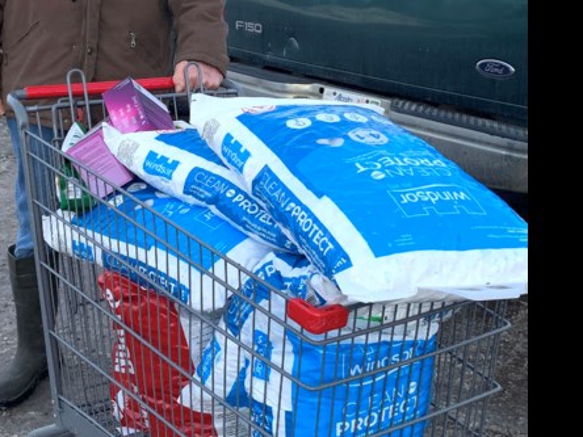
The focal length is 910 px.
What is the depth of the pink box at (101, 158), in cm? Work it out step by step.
Endpoints: (86, 132), (122, 188)
Real size ≈ 15.6 cm
Size in pixels = √((122 − 86)² + (188 − 132)²) = 67 px
Distance from the camera = focal length × real size ÷ size in pixels = 910 × 15.6 ÷ 67 = 211.9 cm
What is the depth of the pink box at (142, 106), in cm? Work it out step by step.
Endpoints: (105, 111), (169, 111)
Real size ≈ 15.5 cm
Size in pixels = 169 − 105 = 64 px
Distance from the camera = focal length × real size ÷ size in pixels = 910 × 15.5 ÷ 64 = 220.4 cm
